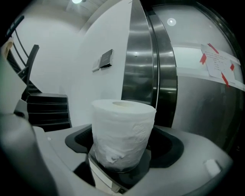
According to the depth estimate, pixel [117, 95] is 225mm from the camera.
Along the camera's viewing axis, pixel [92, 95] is 346mm out.
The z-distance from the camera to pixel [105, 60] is 262mm.
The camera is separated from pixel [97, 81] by 317mm.
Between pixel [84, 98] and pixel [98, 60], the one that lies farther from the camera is pixel [84, 98].
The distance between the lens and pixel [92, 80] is 359mm.
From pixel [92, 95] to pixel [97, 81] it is 100mm.
